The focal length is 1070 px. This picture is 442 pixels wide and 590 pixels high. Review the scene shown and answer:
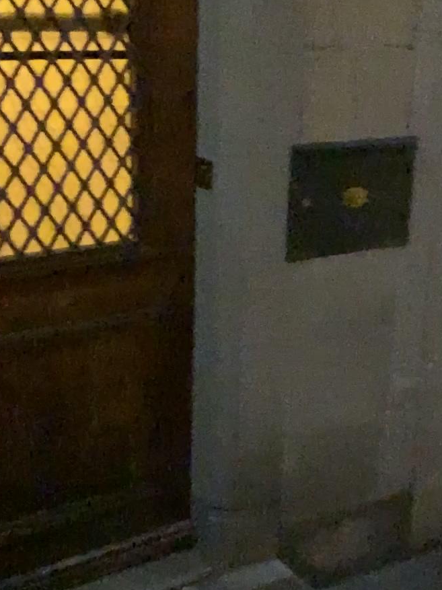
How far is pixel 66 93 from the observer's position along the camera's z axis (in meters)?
2.87

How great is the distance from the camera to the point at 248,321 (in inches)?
125

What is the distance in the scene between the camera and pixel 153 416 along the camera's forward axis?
3307 mm

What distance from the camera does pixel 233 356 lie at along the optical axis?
320 centimetres

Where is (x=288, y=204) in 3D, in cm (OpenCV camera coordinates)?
(20, -26, 315)

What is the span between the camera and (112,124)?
9.71 feet

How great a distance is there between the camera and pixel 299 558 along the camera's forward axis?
3.55 meters

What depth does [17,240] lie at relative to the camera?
9.55 ft

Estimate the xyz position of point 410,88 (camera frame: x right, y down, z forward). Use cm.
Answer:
(58, -64, 327)

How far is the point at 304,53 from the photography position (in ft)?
9.90

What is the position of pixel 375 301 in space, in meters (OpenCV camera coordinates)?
(0.50, 0.02, 3.45)

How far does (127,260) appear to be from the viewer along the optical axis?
3.11m
